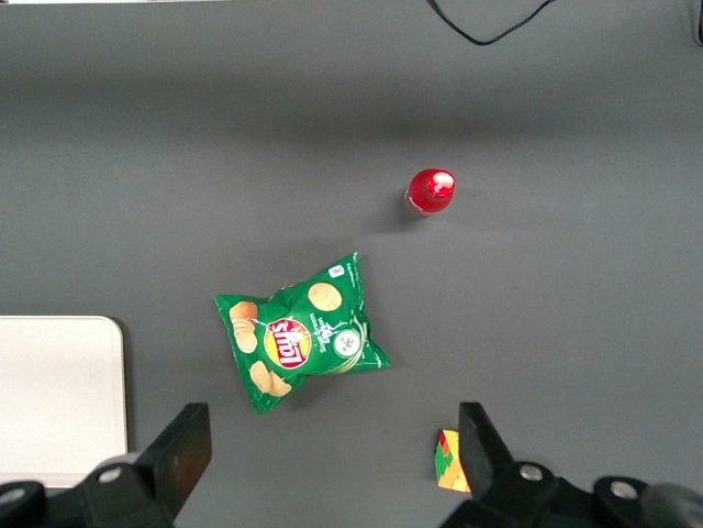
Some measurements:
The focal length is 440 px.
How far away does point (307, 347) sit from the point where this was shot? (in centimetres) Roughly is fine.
About 51cm

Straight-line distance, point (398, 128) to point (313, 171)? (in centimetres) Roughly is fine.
About 13cm

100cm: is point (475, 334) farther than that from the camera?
No

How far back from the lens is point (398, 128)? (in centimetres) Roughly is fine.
About 58cm

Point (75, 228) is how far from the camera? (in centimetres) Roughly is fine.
About 59cm

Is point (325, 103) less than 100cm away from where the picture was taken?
Yes

